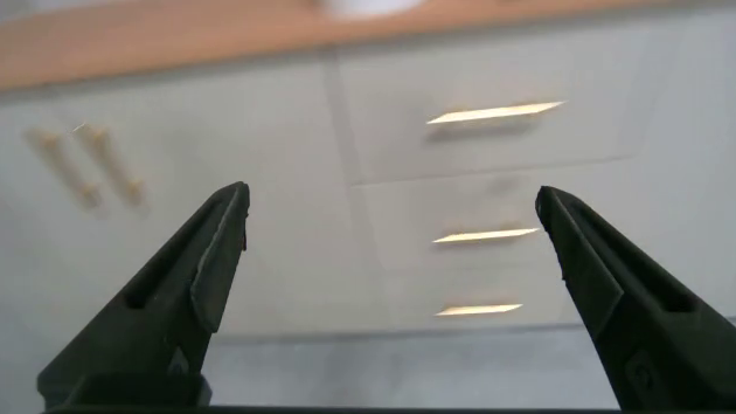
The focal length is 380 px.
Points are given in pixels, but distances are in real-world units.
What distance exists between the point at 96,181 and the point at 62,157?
0.191ft

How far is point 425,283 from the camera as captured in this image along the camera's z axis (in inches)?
29.51

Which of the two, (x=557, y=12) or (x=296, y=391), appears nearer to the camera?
(x=557, y=12)

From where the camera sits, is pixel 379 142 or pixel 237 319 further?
pixel 237 319

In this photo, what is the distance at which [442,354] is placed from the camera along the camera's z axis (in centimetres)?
93.8

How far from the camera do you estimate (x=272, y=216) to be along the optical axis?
2.166ft

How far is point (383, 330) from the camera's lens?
86.2 centimetres

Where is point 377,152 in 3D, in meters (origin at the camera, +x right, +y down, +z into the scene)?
(0.014, -0.081, 0.567)

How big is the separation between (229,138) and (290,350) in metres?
0.67

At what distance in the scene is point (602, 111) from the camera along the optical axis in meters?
0.52

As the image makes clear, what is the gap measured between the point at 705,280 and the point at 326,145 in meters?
0.76

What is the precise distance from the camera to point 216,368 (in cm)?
100.2

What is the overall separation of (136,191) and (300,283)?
1.122 ft

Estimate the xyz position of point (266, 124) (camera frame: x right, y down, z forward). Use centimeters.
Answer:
(-14.5, -11.8, 54.4)

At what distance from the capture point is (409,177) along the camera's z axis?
1.944ft

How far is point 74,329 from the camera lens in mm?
949

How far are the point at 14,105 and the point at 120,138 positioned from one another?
144 millimetres

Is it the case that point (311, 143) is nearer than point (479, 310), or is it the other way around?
point (311, 143)

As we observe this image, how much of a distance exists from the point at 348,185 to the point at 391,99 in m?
0.16

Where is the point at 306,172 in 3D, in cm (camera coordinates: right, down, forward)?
(-9.6, -5.4, 59.5)

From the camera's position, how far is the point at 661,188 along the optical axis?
23.33 inches
